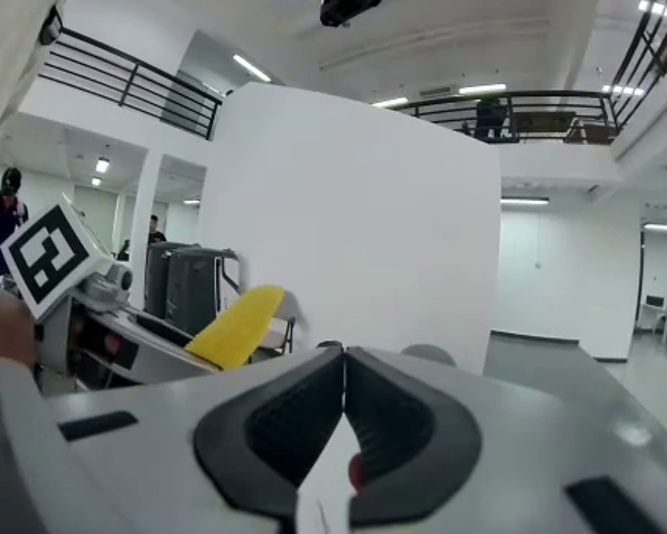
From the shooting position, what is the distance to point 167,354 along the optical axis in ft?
0.451

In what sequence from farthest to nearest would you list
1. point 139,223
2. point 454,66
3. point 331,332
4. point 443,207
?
point 454,66 > point 139,223 > point 331,332 > point 443,207

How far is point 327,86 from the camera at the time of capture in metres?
5.737

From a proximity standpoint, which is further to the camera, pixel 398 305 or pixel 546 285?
pixel 546 285

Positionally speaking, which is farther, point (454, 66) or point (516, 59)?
point (454, 66)

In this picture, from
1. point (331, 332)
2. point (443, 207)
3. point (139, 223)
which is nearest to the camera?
point (443, 207)

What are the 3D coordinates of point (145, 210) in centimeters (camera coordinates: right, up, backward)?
(-284.2, 77.2, -294.4)

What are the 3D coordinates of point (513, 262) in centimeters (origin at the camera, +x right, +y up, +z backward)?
(297.7, 1.2, -332.6)

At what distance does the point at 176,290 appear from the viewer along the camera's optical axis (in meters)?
2.178

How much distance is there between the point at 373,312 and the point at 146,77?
5.004 metres

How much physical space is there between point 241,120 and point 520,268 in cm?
500.0

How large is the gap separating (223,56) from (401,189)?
19.628ft

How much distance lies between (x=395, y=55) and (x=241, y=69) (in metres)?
3.958

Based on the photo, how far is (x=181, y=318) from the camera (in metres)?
2.139

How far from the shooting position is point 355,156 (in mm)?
1903

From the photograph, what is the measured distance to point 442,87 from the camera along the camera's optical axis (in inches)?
190.74

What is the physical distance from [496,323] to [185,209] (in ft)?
30.306

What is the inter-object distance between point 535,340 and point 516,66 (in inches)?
235.41

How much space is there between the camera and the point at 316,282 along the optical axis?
2124 millimetres

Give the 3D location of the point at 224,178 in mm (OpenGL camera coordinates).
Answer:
(-1615, 1275, -3134)

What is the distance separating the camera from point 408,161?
164.5 centimetres

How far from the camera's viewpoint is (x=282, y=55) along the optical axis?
4.408 metres

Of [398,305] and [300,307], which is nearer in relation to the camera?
[398,305]
